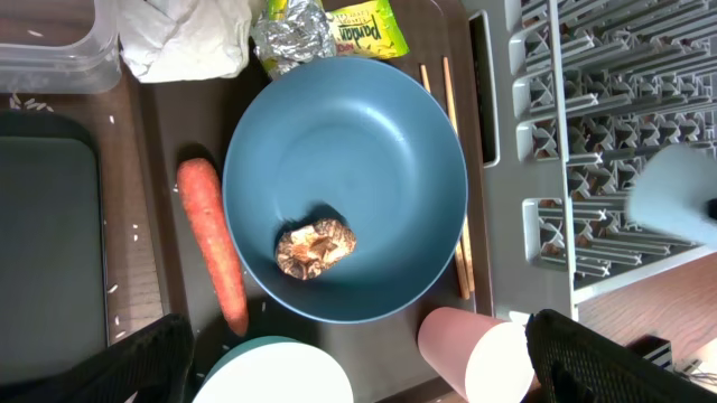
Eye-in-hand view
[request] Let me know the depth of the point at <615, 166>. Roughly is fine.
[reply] about 46 cm
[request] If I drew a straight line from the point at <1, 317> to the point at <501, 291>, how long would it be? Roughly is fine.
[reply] about 40 cm
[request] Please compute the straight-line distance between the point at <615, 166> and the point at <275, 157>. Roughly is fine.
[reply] about 43 cm
